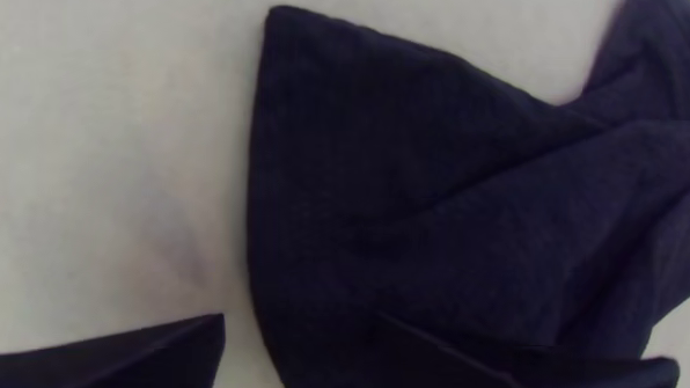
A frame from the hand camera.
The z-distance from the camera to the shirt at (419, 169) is 136mm.
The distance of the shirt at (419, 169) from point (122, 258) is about 103mm.
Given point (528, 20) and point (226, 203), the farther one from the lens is point (528, 20).
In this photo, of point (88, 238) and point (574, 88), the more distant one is point (574, 88).
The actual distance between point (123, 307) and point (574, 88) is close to 215mm.
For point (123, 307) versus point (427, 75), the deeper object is point (427, 75).
